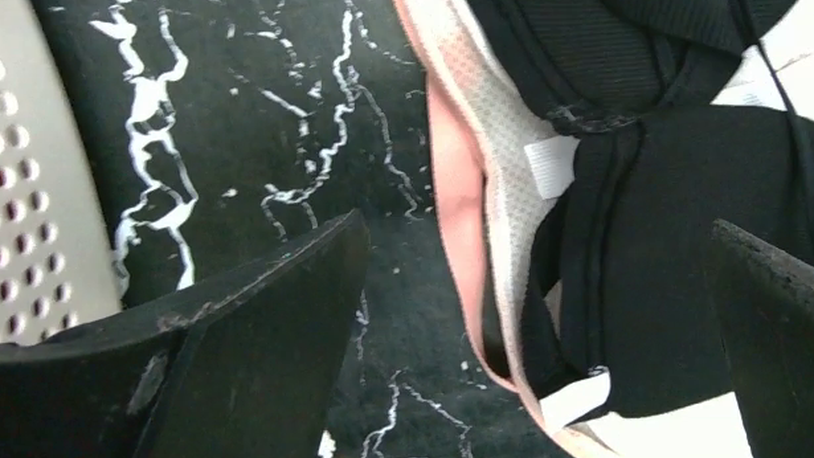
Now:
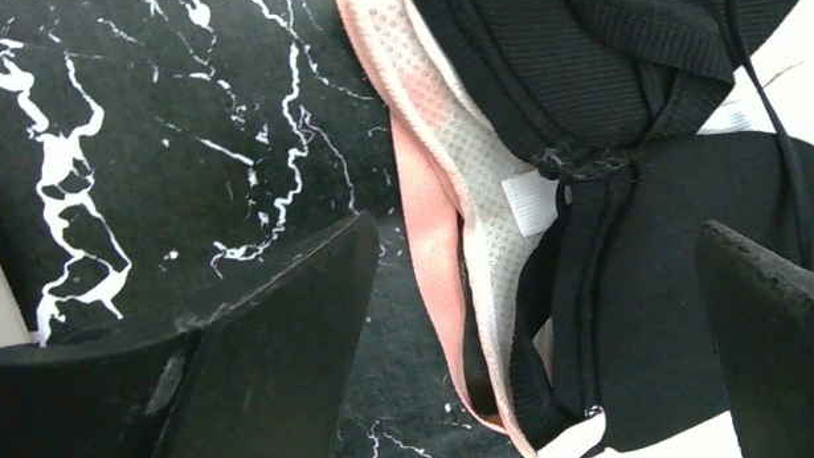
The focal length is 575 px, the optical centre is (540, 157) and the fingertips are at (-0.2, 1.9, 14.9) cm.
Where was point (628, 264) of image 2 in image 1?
[635, 223]
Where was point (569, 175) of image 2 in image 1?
[580, 128]
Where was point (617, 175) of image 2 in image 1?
[625, 132]
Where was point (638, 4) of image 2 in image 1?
out of view
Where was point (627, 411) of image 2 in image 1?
[633, 375]
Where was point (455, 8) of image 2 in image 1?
out of view
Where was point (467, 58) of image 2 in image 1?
[496, 25]
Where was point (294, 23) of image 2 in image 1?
out of view
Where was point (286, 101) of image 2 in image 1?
[338, 61]
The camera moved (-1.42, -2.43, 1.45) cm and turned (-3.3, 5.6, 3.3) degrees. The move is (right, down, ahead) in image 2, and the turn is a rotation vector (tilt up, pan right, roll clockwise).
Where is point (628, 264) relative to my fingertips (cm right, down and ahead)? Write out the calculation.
Same point in image 1: (635, 223)
Lens distortion: small
With the camera's turn undone = (635, 223) rotated by (3.3, -5.6, -3.3) degrees = (580, 185)
Disparity in y = 185 - 264 = -79 px
Pixels from centre = 185 - 157 = 28 px
Depth = (focal length * move down - pixels from centre * move ahead) / disparity = (575 * (-2.43) - 28 * 1.45) / (-79) = (-1397.25 - 40.6) / (-79) = -1437.85 / (-79) = 18.2 cm
Right of the camera = (x - centre x) * depth / focal length = (628 - 540) * 18.2 / 575 = 2.8 cm
Down from the camera = (y - centre y) * depth / focal length = (264 - 157) * 18.2 / 575 = 3.4 cm
From the fingertips = (right, down, depth) - fingertips = (2.8, 3.4, 18.2) - (-0.2, 1.9, 14.9) = (3.0, 1.5, 3.3) cm
Would closing now pinch that exact spot? no
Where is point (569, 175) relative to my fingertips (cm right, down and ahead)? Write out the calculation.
Same point in image 1: (580, 128)
Lens distortion: small
With the camera's turn undone = (580, 128) rotated by (3.3, -5.6, -3.3) degrees = (521, 94)
Disparity in y = 94 - 175 = -81 px
Pixels from centre = 94 - 157 = -63 px
Depth = (focal length * move down - pixels from centre * move ahead) / disparity = (575 * (-2.43) - (-63) * 1.45) / (-81) = (-1397.25 - (-91.35)) / (-81) = -1305.9 / (-81) = 16.1 cm
Right of the camera = (x - centre x) * depth / focal length = (569 - 540) * 16.1 / 575 = 0.8 cm
Down from the camera = (y - centre y) * depth / focal length = (175 - 157) * 16.1 / 575 = 0.5 cm
From the fingertips = (right, down, depth) - fingertips = (0.8, 0.5, 16.1) - (-0.2, 1.9, 14.9) = (1.0, -1.4, 1.2) cm
Would closing now pinch that exact spot? no
